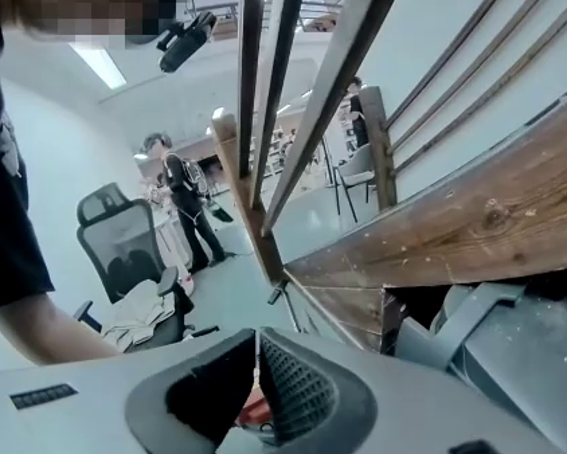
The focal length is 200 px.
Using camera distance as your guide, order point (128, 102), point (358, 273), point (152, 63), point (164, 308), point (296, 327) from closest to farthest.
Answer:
point (358, 273)
point (164, 308)
point (296, 327)
point (152, 63)
point (128, 102)

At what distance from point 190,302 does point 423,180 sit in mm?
2061

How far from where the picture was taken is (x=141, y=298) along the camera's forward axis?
0.966 metres

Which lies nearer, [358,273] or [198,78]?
[358,273]

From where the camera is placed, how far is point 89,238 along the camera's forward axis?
3.041 ft

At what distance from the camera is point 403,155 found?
5.804 ft

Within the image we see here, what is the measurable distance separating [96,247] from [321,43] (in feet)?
15.299

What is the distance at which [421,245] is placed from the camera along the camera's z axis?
0.410 metres

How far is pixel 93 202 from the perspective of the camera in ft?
2.998

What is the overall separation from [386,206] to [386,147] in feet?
2.012

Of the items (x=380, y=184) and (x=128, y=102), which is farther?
(x=128, y=102)

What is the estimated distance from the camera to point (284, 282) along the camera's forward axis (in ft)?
5.466

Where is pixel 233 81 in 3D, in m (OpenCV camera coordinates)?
(-0.804, -2.529, 2.971)

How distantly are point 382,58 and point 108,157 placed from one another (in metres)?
3.280

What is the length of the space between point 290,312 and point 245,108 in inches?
48.23

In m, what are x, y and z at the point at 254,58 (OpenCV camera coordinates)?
(-0.080, -0.560, 0.552)

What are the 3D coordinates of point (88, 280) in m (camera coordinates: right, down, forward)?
(-1.486, 0.421, 1.110)

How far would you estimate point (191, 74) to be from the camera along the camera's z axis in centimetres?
245.7

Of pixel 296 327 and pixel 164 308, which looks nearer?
pixel 164 308

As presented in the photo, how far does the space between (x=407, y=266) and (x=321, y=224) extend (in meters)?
2.202

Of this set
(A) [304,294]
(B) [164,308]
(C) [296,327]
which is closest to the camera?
(B) [164,308]

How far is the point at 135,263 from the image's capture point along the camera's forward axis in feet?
3.483

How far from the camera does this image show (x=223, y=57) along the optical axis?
2.560 m
